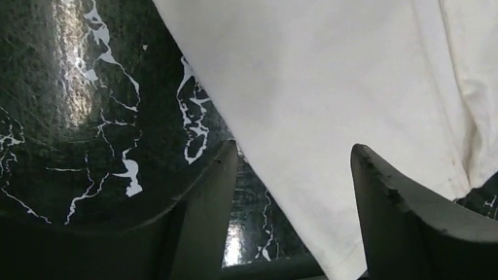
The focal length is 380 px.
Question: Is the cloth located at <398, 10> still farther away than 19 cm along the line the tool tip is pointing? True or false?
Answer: false

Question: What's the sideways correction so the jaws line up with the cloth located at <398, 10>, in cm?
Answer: right 5.8 cm

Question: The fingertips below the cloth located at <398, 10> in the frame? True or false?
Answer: true

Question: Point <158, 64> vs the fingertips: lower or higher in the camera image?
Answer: higher

